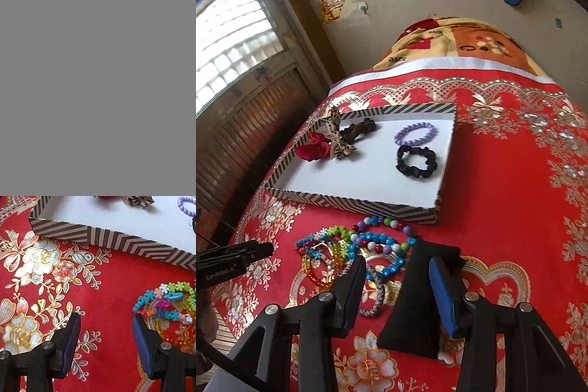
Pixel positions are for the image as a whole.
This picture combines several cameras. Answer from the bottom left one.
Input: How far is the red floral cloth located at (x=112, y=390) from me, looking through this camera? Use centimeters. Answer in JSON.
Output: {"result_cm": 14.0}
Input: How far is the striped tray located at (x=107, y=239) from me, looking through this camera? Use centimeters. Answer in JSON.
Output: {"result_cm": 16.6}
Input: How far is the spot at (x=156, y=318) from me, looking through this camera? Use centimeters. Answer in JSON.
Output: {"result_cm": 16.7}
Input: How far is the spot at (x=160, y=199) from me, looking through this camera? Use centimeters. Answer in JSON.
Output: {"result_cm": 23.3}
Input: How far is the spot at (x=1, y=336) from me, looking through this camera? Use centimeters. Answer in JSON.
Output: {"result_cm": 15.0}
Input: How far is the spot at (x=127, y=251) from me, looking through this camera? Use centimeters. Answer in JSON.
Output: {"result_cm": 18.2}
